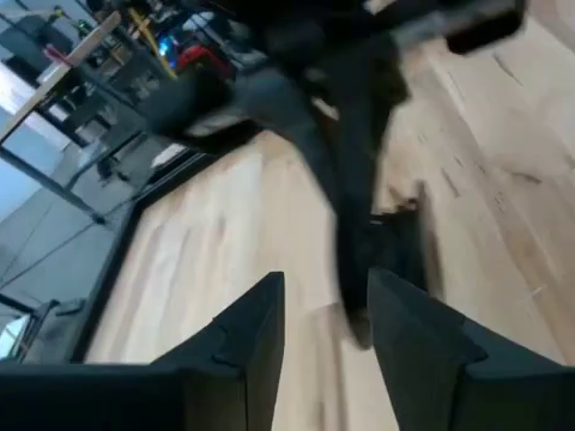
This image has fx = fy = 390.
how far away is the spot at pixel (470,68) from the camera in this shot 36.4 centimetres
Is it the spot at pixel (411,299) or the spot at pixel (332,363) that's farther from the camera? the spot at pixel (332,363)
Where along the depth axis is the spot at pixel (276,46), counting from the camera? 17.9 centimetres
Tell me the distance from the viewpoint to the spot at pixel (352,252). 16.7 centimetres
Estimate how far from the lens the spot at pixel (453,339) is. 6.5 centimetres
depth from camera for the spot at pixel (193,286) 43.9 centimetres
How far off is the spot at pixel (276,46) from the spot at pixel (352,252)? 10.0 centimetres
